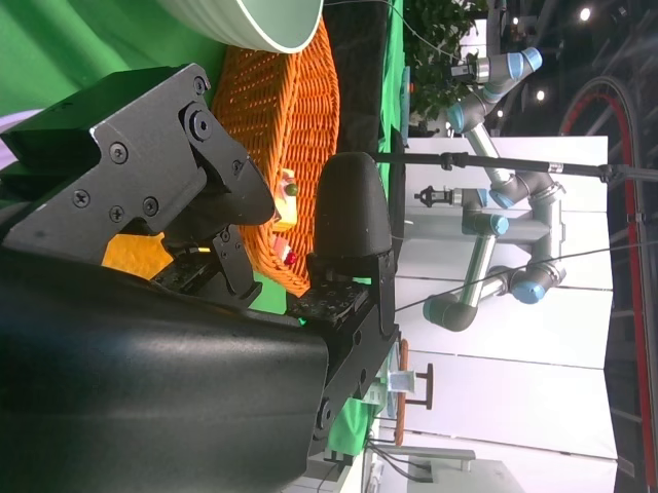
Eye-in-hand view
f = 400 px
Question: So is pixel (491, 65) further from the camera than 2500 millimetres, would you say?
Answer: No

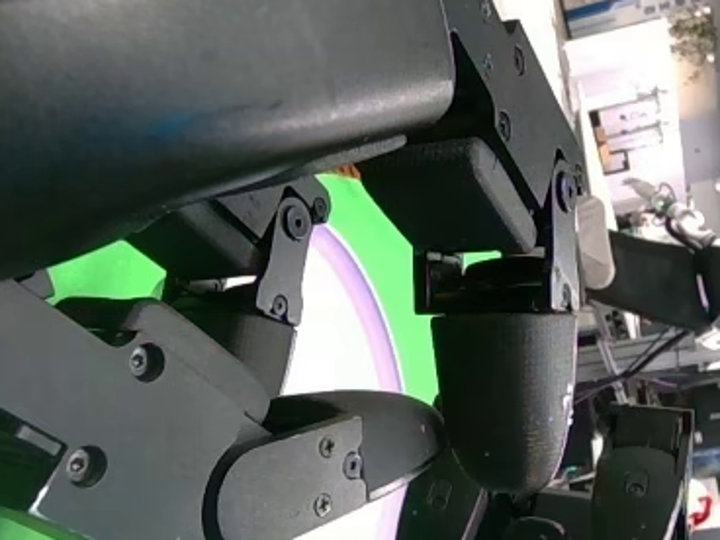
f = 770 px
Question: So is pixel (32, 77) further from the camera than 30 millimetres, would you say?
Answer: Yes

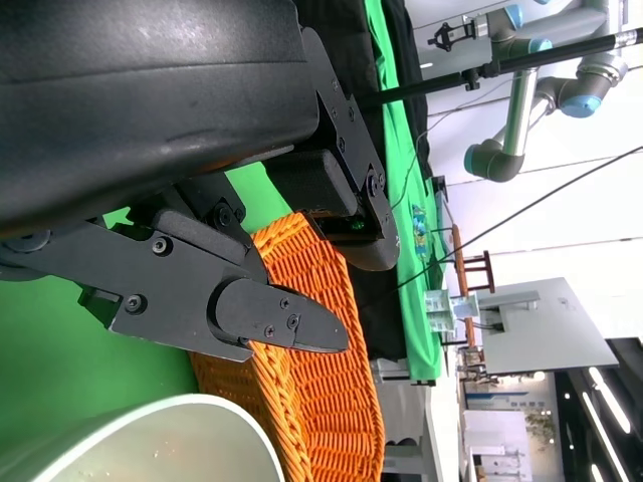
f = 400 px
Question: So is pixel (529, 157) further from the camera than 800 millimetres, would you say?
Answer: Yes

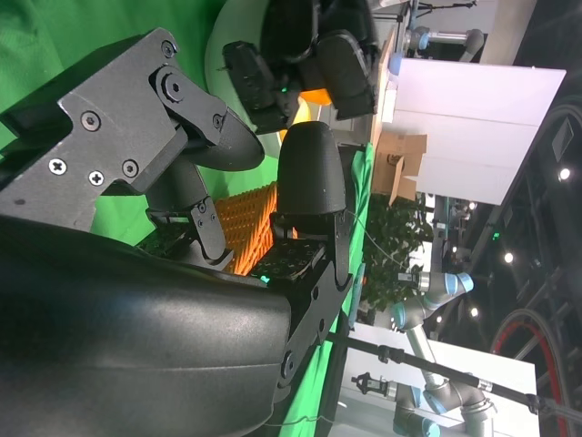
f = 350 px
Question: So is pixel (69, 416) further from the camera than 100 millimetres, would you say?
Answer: No

